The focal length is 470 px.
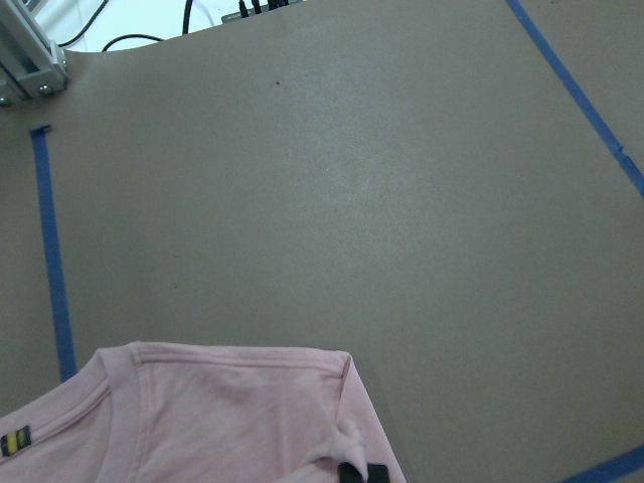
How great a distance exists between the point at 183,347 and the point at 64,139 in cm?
19.2

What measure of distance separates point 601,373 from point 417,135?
0.198 m

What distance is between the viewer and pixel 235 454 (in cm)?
26.3

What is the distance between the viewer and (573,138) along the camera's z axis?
0.343 meters

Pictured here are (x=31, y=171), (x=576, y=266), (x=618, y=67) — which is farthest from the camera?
(x=618, y=67)

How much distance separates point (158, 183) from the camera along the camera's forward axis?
13.19 inches

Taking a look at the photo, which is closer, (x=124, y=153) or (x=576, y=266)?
(x=576, y=266)

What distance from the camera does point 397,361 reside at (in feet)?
0.924

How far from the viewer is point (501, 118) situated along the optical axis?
352 mm

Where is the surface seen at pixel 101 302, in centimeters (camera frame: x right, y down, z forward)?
(-14.4, 4.0, 30.1)

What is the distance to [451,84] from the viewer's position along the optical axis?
0.366 metres

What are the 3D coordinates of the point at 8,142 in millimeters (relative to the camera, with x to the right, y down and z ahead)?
(-239, -74, 352)

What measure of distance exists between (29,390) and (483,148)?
0.340 meters

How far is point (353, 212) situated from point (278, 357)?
0.110 metres

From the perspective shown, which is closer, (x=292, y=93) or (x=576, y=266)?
(x=576, y=266)

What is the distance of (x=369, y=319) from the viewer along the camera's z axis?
29.3cm

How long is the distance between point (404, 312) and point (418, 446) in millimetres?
77

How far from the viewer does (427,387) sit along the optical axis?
0.276 meters

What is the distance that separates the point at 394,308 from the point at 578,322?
0.113 m

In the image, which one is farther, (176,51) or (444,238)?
(176,51)

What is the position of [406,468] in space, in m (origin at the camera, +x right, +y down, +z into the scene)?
(0.046, 0.127, 0.258)

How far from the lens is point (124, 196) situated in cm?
33.1

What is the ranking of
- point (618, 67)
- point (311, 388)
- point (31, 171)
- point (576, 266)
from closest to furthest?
point (311, 388)
point (576, 266)
point (31, 171)
point (618, 67)
